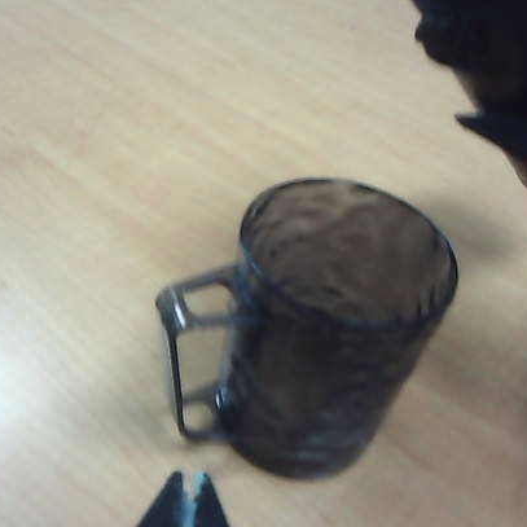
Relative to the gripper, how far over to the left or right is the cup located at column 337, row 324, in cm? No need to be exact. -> 4 cm to the right, approximately.
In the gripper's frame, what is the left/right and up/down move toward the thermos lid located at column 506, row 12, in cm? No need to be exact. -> You'd go 8 cm to the right and 6 cm up.
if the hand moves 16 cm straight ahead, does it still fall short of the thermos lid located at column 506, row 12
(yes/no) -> no
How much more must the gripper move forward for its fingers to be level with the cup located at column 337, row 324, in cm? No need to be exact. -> About 8 cm.
